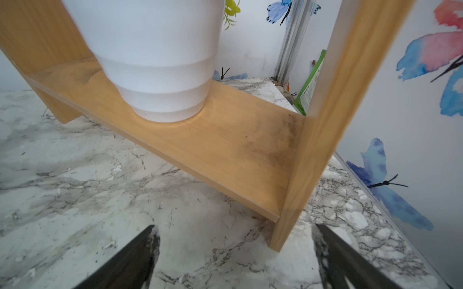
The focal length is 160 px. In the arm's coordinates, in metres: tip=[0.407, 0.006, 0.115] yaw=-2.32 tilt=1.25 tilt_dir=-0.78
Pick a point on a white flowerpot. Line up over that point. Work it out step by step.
White flowerpot: at (155, 62)
Going straight down, the gripper lands at: (221, 270)
Error right in the picture ≈ -0.066 m
Error up in the picture ≈ 0.094 m
Picture right, in the arm's axes = (cos(yaw), sin(yaw)) = (cos(-2.32), sin(-2.32)) = (-0.681, -0.732)
Picture up, in the arm's axes = (-sin(yaw), cos(yaw)) = (0.732, -0.681)
Move = error right * picture right + error up * picture up = -0.066 * (-0.681, -0.732) + 0.094 * (0.732, -0.681) = (0.114, -0.016) m
Goal = tip + move = (0.407, 0.006) + (0.114, -0.016) = (0.521, -0.010) m
Length of the move = sqrt(0.114^2 + (-0.016)^2) = 0.115 m
Lined up before moving (within 0.02 m)? 0.115 >= 0.02, so no
